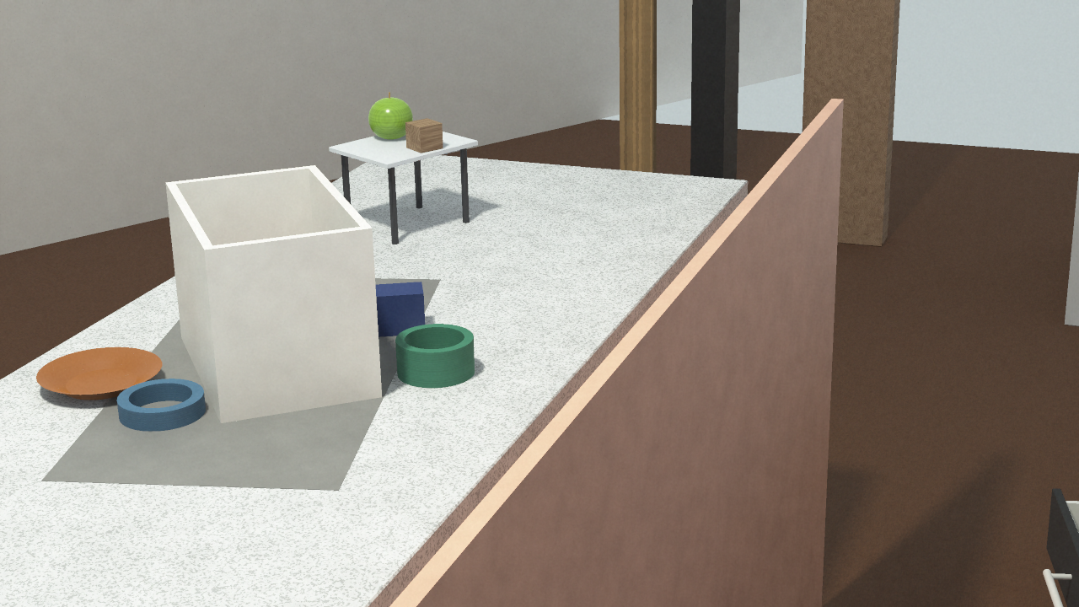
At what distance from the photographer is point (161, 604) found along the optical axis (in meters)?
1.632

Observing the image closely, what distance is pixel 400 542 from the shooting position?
5.707 ft

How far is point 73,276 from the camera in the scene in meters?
5.135

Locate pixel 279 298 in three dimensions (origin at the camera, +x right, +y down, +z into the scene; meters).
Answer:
(-0.308, -0.007, 2.000)

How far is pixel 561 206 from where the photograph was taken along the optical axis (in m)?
2.822

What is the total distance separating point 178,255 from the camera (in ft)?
7.195

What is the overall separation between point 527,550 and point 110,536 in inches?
19.05

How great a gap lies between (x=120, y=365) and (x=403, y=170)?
3.160 feet

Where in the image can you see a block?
(399,307)

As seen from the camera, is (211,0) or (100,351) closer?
(100,351)

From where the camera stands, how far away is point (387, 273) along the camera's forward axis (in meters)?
2.522

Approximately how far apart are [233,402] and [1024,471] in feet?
7.476

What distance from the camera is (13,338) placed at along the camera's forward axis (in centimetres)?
465.6

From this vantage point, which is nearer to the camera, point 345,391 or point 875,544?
point 345,391

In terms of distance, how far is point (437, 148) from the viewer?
2655 mm

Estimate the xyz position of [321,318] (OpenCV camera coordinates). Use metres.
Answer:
(-0.262, 0.018, 2.027)

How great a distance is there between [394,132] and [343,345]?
72.1cm

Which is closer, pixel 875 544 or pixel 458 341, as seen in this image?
pixel 458 341
